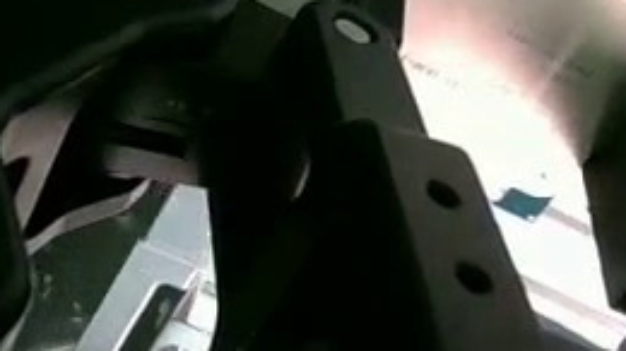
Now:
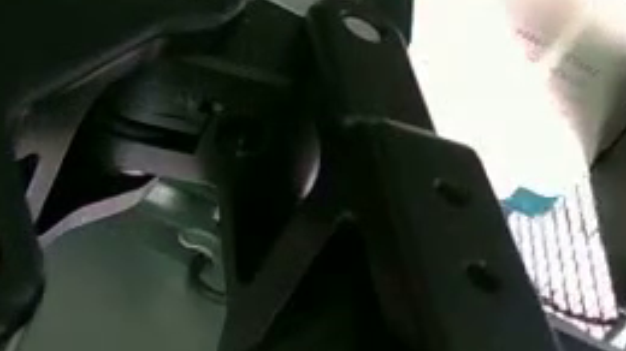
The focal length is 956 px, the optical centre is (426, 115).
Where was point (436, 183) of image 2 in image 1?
on the gripper
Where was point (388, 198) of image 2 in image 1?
on the gripper
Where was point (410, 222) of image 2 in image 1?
on the gripper
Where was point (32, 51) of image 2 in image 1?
on the gripper
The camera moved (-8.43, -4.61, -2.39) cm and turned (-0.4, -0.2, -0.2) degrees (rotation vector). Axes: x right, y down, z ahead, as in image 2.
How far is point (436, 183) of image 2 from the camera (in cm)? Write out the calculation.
Match in image 1: it moves with the camera, so can't triangulate
Estimated depth ≈ 9.0 cm
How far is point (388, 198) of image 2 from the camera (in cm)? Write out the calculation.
Match in image 1: it moves with the camera, so can't triangulate
Estimated depth ≈ 8.5 cm
